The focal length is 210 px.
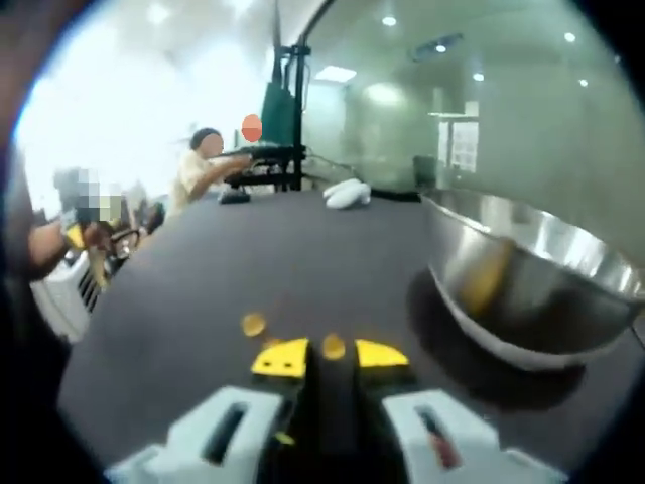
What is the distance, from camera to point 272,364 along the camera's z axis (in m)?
0.082

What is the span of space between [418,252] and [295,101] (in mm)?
821

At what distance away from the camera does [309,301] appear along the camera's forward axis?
6.71 inches

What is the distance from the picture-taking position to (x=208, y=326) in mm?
132

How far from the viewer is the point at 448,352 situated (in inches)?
4.48

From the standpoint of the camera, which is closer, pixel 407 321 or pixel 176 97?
pixel 407 321

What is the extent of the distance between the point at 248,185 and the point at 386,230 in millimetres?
1641

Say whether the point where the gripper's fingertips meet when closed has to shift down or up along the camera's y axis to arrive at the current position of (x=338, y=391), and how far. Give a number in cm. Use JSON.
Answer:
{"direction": "down", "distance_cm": 2.5}

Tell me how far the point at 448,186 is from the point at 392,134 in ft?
1.060

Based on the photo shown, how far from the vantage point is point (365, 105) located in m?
0.814

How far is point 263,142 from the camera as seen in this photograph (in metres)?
0.697

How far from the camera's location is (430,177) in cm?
59.5

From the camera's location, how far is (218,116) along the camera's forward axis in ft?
9.662

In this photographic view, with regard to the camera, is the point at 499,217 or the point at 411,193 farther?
the point at 411,193

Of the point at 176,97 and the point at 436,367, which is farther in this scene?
the point at 176,97

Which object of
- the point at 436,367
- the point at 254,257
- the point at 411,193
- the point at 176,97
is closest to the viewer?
the point at 436,367

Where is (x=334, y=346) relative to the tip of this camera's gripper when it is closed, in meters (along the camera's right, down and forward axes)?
(-0.009, 0.011, -0.003)

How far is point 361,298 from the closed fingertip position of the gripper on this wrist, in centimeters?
5.0

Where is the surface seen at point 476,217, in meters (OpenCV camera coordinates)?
(0.138, -0.025, 0.166)

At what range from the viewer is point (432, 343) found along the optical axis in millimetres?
123

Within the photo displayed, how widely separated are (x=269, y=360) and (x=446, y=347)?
0.378 feet

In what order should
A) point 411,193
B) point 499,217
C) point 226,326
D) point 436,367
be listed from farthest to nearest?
point 411,193, point 499,217, point 226,326, point 436,367

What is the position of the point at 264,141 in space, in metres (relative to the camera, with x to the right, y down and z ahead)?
(-0.247, -0.382, 0.698)

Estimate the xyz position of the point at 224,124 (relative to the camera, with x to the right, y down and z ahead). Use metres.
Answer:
(-1.954, -2.189, 3.072)

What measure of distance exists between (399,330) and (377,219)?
29.2cm

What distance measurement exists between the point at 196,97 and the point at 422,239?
437.0 centimetres

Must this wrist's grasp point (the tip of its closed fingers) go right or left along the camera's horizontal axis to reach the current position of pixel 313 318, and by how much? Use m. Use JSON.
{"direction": "left", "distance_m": 0.024}
